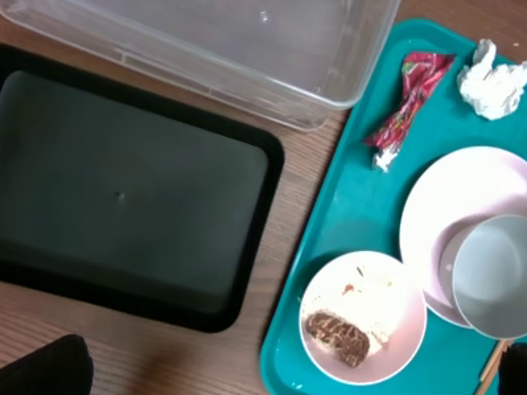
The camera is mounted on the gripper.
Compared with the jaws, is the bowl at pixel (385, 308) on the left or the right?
right
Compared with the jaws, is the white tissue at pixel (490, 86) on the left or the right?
right
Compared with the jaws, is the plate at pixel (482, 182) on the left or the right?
right
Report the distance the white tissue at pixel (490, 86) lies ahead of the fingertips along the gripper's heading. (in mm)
371 mm
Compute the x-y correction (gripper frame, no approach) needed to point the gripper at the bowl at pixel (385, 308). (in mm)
right 86 mm; down 201 mm
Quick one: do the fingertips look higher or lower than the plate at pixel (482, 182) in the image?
lower
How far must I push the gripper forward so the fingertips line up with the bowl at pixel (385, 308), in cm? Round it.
26 cm
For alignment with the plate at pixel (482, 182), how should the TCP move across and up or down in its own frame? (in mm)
right 197 mm; down 103 mm
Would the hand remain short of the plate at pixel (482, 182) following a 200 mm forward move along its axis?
yes
